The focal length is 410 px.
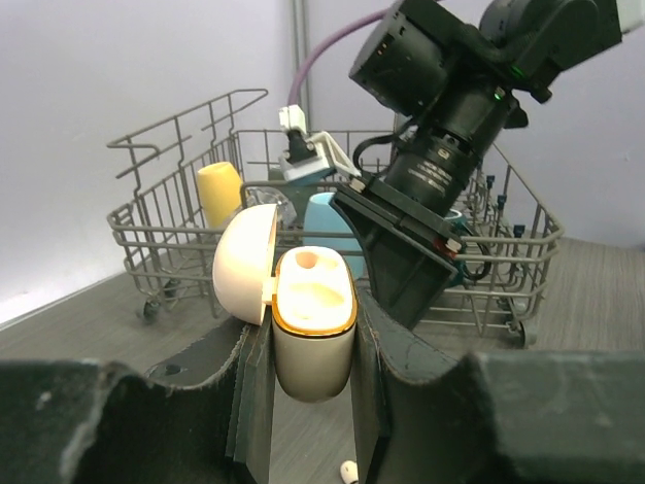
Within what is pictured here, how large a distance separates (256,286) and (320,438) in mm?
318

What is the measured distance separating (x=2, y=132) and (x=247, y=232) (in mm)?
598

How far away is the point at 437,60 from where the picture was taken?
0.275 m

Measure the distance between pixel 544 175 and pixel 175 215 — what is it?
677mm

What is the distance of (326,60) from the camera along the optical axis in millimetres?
913

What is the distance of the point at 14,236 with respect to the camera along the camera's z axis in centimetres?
56.3

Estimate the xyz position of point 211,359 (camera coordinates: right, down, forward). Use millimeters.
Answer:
(-22, 23, 80)

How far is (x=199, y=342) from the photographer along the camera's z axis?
0.093 m

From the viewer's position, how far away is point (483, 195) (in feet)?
2.310

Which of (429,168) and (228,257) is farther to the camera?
(429,168)

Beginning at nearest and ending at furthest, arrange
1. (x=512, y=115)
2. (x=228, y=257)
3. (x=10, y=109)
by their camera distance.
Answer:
(x=228, y=257) < (x=512, y=115) < (x=10, y=109)

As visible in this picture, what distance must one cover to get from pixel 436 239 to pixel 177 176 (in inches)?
22.18

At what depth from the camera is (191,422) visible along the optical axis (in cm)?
4.9

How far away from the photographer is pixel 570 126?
69.1 centimetres

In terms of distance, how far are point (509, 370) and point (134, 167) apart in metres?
0.517

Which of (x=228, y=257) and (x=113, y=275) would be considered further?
(x=113, y=275)

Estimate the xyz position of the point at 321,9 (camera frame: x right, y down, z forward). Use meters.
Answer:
(-0.001, -0.501, 0.870)

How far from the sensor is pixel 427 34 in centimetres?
27.0

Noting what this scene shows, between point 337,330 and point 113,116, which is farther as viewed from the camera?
point 113,116

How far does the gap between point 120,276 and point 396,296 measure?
52.2cm

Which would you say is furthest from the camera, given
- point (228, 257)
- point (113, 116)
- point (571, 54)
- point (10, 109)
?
point (113, 116)

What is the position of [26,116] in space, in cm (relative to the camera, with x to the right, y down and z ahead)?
(-39.9, -16.9, 54.0)

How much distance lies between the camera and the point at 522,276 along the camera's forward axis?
1.558 feet
